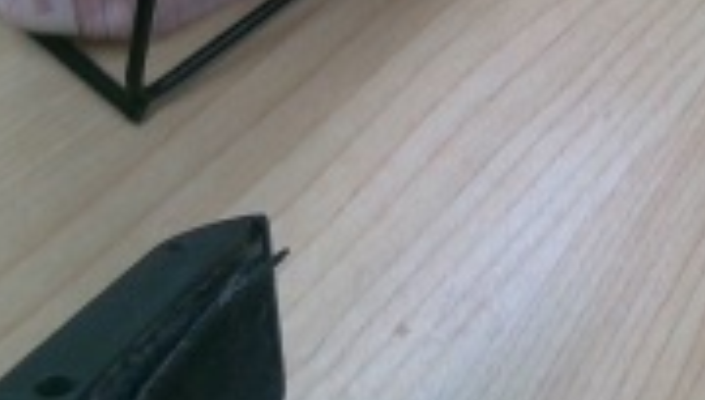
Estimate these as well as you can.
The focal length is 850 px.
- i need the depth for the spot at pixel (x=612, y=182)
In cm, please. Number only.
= 18.3
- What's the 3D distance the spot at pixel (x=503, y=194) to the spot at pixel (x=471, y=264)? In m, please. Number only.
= 0.018
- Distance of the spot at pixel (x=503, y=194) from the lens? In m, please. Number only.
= 0.182
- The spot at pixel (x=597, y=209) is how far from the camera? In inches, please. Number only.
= 7.1
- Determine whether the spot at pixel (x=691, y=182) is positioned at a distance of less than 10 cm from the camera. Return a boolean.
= false
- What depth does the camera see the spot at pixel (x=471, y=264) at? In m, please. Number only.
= 0.175
